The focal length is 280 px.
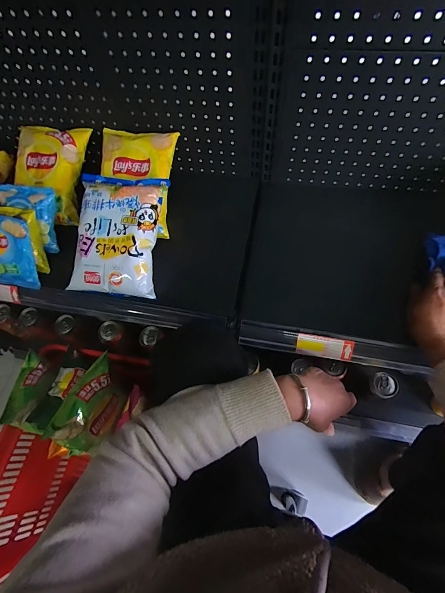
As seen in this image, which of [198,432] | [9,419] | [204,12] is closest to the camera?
[198,432]

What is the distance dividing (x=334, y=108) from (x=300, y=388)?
0.464 meters

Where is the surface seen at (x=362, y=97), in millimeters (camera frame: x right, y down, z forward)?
(227, -323, 458)

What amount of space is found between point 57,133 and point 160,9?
1.084 feet

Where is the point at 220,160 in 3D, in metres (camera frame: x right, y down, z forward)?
(-0.005, -0.302, 0.626)

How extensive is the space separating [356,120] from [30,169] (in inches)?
25.17

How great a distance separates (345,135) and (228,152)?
22.7 centimetres

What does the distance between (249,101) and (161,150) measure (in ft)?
0.621

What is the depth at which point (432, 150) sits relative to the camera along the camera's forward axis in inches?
20.21

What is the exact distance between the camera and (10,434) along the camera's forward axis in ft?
1.896

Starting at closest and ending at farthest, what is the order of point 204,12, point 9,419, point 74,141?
point 204,12 < point 9,419 < point 74,141

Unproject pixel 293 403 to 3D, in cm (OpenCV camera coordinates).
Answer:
(8.9, 13.4, 35.3)

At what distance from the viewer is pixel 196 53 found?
45.2 centimetres

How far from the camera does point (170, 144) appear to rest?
574 millimetres

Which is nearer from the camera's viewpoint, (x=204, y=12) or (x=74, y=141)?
(x=204, y=12)

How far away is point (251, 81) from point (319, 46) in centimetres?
11.3

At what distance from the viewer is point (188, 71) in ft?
1.559

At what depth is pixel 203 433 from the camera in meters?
0.338

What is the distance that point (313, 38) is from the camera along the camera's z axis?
402 millimetres

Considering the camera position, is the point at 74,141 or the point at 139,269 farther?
the point at 74,141

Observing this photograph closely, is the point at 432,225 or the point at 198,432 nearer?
the point at 198,432

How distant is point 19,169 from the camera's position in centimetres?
60.6

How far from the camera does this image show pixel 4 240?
51.2 cm
